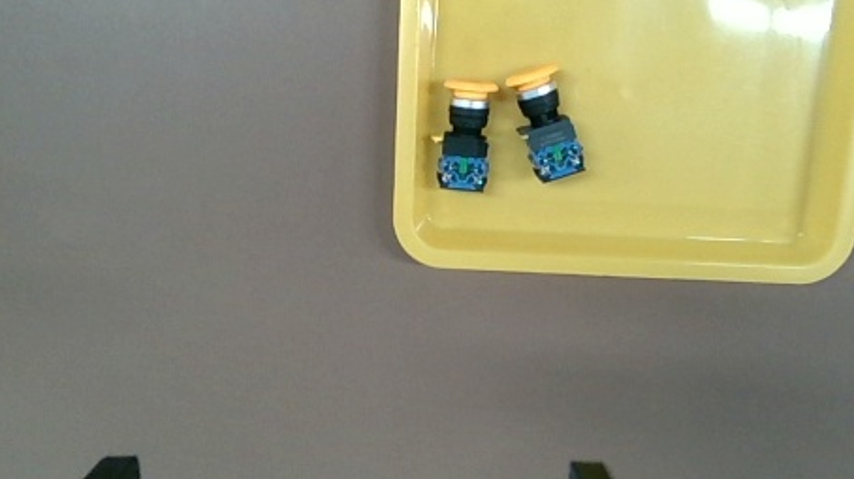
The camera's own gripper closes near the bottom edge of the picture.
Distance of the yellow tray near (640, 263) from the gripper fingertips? About 0.42 m.
